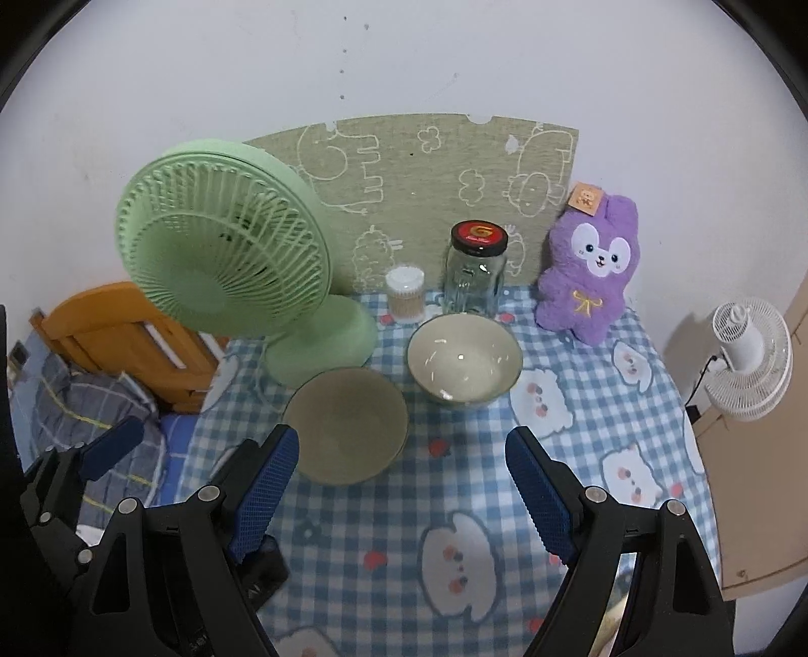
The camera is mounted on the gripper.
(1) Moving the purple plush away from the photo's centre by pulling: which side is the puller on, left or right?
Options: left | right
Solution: right
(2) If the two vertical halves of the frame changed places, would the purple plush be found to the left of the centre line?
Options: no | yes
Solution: yes
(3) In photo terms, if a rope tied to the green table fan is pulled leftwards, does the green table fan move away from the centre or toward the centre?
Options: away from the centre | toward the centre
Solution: away from the centre
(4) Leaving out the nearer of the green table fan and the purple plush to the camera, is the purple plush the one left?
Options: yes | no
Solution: yes
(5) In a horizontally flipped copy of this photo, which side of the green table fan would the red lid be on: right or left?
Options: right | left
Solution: left
